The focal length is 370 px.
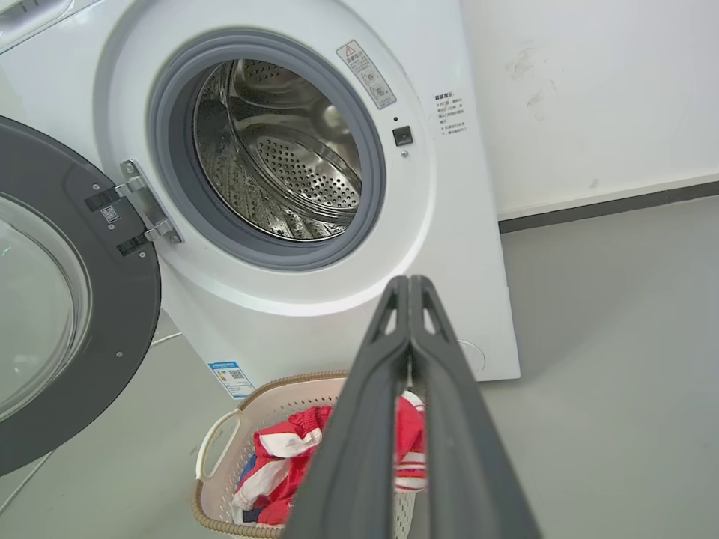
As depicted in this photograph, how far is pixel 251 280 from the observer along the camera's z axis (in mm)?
659

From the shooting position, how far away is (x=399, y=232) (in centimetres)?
54.1

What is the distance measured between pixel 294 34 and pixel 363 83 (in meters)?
0.094

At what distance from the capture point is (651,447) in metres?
0.494

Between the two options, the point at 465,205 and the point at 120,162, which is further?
the point at 120,162

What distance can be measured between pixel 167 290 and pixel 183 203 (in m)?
0.176

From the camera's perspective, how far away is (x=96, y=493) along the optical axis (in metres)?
0.809

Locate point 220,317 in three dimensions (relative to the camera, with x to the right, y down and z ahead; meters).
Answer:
(-0.249, 0.086, 0.704)

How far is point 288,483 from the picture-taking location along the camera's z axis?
22.40 inches

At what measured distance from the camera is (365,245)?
22.38 inches

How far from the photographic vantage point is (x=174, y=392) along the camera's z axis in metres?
1.013

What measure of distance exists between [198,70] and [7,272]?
344 mm

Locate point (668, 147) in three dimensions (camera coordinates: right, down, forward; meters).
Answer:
(0.824, -0.328, 0.886)

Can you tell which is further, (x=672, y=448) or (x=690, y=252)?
(x=690, y=252)

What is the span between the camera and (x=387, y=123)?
1.517ft

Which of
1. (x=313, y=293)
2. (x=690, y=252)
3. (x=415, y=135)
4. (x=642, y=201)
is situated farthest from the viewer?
(x=642, y=201)

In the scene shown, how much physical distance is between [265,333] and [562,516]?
54.7cm

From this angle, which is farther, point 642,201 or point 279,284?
point 642,201

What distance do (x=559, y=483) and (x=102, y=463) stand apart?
948 mm

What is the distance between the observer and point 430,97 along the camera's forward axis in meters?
0.414

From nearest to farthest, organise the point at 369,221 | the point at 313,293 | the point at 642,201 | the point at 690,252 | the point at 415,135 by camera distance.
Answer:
the point at 415,135, the point at 369,221, the point at 313,293, the point at 690,252, the point at 642,201

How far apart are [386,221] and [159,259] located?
39.6cm

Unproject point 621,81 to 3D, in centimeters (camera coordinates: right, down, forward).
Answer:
(64.8, -46.9, 83.6)
